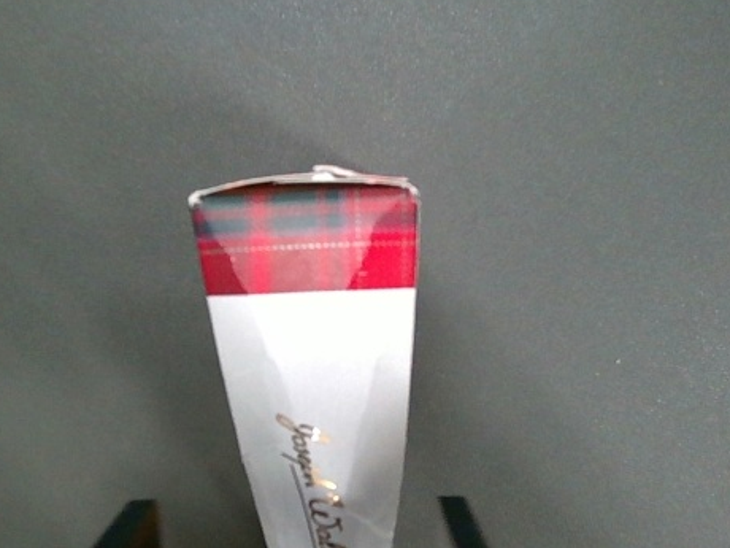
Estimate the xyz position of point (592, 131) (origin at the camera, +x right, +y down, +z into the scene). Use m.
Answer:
(0.073, -0.046, 0.205)

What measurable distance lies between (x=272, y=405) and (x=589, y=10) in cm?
16.4

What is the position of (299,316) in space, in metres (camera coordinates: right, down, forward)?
(-0.011, 0.007, 0.105)

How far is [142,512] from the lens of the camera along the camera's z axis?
13.7cm

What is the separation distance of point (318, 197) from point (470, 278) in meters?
0.116

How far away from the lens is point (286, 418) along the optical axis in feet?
0.354

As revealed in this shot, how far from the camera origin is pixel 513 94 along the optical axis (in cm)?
20.3

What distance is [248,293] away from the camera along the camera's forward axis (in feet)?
0.346

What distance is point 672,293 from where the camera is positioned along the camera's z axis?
8.32 inches

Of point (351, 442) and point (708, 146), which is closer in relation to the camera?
point (351, 442)

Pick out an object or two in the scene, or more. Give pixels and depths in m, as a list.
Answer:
- box [310, 359]: 0.106 m

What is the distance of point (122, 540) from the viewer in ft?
0.405

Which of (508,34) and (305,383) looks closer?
(305,383)

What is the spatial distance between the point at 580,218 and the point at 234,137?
11.7 cm

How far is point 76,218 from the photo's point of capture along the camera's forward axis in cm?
20.8

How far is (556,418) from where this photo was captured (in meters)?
0.217

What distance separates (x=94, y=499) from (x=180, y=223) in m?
0.110

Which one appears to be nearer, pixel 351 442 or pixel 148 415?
pixel 351 442
